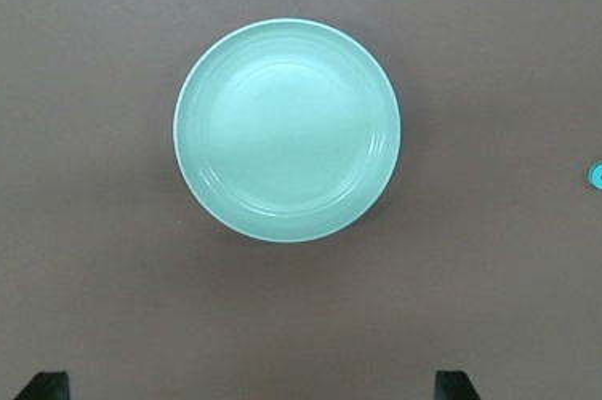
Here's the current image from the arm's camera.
the green plate width across	19.8 centimeters
the green plate observed depth	55.9 centimeters
